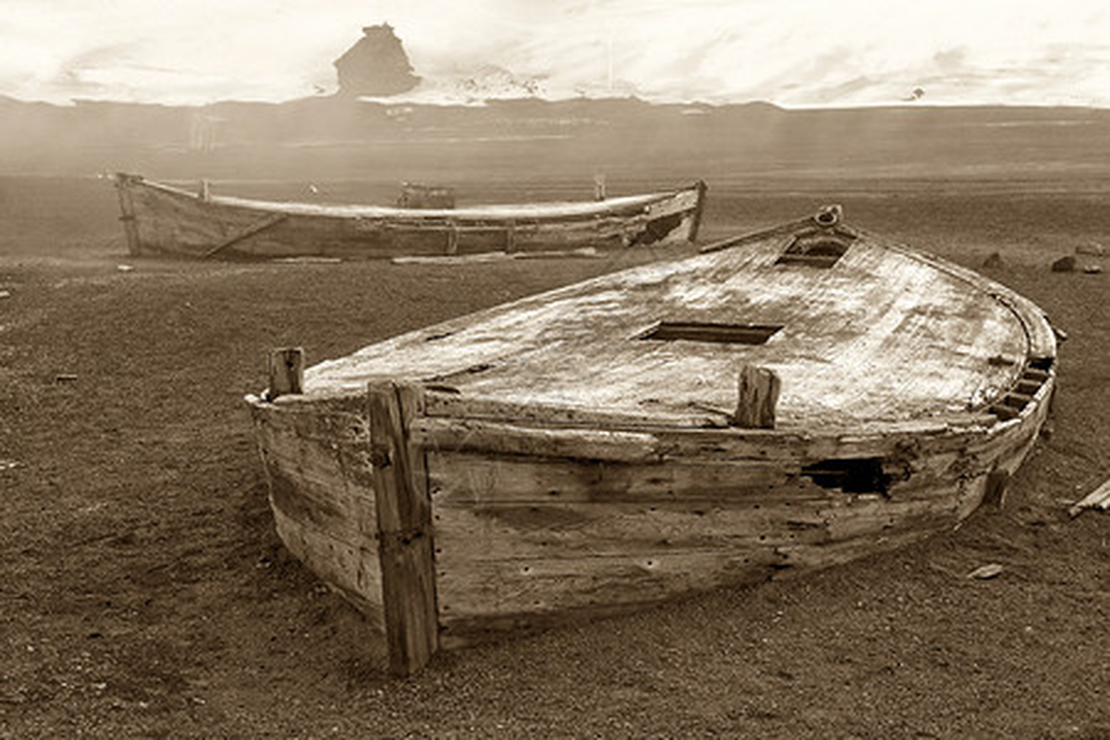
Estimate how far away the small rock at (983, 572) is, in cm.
686.7
